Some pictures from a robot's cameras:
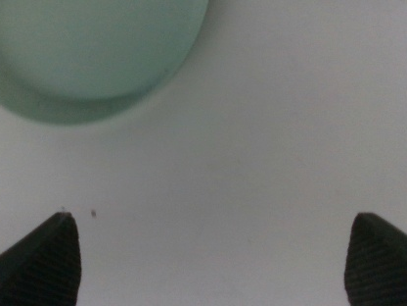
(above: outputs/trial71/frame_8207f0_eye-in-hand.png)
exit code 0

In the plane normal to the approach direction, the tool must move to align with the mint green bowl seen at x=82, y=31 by 83 millimeters left and 26 millimeters up.
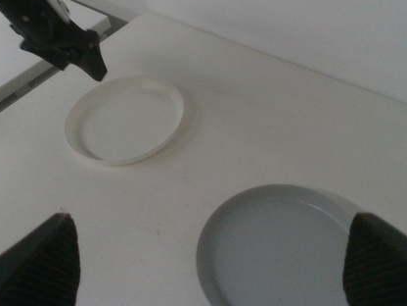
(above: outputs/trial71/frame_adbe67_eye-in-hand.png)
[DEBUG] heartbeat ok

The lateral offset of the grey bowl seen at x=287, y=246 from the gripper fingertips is 103 millimeters right.
